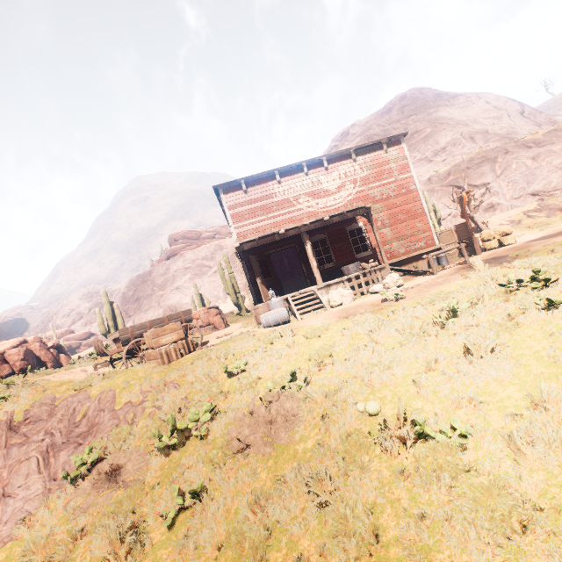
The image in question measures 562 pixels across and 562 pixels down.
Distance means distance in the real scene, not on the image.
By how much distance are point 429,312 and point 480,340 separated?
6.38ft

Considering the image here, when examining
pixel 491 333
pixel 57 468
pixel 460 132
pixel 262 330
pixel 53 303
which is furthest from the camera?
pixel 53 303

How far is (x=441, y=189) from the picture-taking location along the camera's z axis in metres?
28.8

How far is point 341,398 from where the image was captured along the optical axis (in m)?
4.99

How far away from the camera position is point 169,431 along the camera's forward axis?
18.2 ft

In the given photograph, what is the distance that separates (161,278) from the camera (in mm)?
47844

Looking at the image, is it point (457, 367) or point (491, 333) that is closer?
point (457, 367)

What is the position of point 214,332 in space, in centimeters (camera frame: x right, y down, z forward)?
(-370, 287, 1567)

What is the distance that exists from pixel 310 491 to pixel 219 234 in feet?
196

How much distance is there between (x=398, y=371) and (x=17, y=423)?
8.77m

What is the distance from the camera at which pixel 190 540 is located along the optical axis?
3471 millimetres

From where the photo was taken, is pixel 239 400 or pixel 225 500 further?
pixel 239 400

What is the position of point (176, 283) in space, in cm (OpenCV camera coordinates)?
(-1699, 36, 4550)

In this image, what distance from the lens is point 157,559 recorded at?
3.55m

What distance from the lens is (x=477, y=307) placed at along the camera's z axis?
5.59 m

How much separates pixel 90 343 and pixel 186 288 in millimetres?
18432

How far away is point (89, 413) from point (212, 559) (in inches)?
216

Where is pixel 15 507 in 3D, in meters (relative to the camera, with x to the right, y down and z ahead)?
(-5.13, 4.37, 5.43)

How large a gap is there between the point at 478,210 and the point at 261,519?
1194 inches

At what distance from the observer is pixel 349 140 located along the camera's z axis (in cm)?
5603

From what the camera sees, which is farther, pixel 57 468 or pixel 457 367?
pixel 57 468

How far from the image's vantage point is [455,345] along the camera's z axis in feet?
16.8

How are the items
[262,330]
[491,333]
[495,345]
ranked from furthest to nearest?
[262,330] > [491,333] > [495,345]
